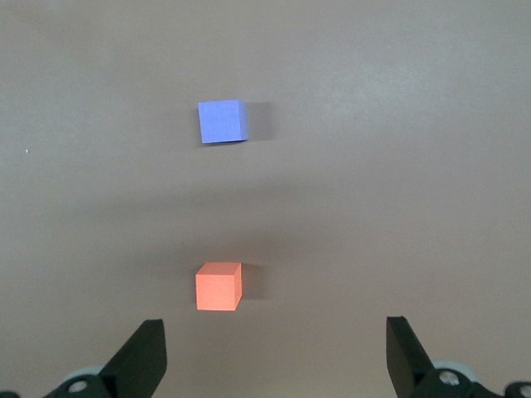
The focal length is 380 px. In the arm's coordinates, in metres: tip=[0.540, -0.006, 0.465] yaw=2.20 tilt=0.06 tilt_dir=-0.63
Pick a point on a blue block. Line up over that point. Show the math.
Blue block: pixel (222, 118)
Where the gripper would land: (308, 185)
Gap right in the picture ≈ -0.124 m
Gap up in the picture ≈ 0.109 m
Picture right, in the arm's axes = (cos(yaw), sin(yaw)) = (cos(2.20), sin(2.20)) = (-0.589, 0.808)
Picture up, in the arm's axes = (-sin(yaw), cos(yaw)) = (-0.808, -0.589)
Move = gap right · picture right + gap up · picture up = -0.124 · (-0.589, 0.808) + 0.109 · (-0.808, -0.589) = (-0.015, -0.164) m
Goal = tip + move = (0.540, -0.006) + (-0.015, -0.164) = (0.525, -0.170) m
Length of the move = √((-0.015)² + (-0.164)²) = 0.165 m
Lined up before the move (within 0.02 m)? 0.165 ≥ 0.02, so no
